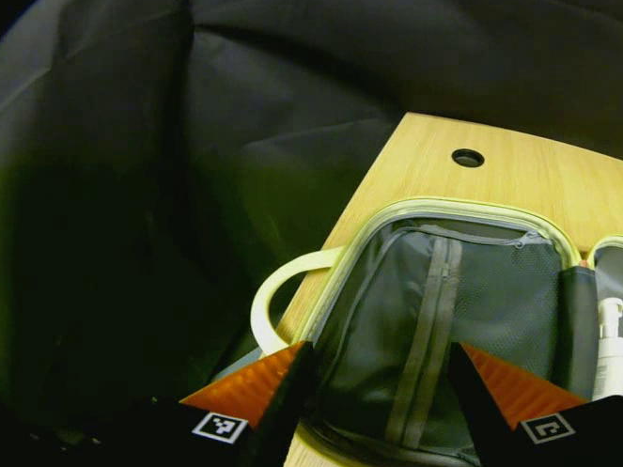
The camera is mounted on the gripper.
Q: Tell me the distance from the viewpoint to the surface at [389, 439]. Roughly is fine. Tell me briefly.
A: 5 inches, roughly.
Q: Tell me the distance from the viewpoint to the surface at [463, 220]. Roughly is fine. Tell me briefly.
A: 9 inches, roughly.
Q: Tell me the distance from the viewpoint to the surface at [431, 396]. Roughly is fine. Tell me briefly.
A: 6 inches, roughly.
